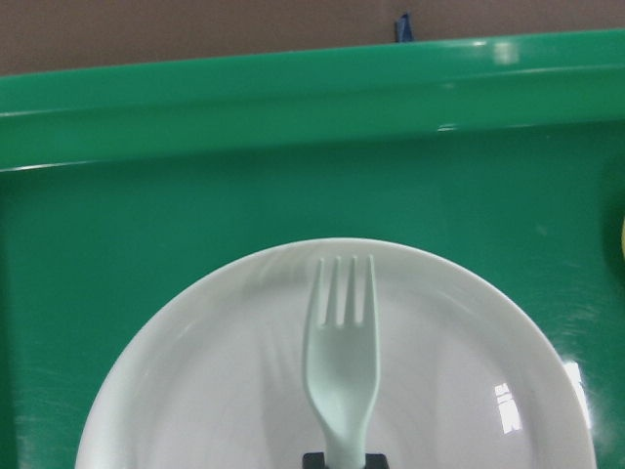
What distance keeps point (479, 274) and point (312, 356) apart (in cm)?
7.8

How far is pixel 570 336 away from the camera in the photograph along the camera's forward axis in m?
0.187

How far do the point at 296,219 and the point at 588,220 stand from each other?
12.1 centimetres

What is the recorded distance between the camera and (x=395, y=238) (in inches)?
7.29

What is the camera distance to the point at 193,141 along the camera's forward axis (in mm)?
174

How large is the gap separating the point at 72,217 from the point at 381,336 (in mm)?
131

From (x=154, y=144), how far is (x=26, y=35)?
0.073 metres

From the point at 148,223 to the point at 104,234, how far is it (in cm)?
1.8

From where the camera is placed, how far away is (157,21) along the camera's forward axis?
18.4 centimetres

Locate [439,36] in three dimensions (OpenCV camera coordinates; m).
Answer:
(0.053, -0.083, 0.189)

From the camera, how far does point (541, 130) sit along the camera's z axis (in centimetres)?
18.7

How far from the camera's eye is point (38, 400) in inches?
7.02

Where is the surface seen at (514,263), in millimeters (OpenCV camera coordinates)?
(83, 11, 186)

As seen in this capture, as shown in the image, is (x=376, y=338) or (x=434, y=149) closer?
(x=376, y=338)

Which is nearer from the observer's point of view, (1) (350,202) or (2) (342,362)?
(2) (342,362)

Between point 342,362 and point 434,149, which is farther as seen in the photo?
point 434,149

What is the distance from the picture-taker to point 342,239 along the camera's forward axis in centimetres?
16.8

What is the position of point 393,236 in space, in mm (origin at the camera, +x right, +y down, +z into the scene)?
(33, 0, 185)

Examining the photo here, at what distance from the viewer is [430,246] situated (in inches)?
7.30

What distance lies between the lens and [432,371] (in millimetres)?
178

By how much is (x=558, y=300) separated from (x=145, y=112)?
17.5cm
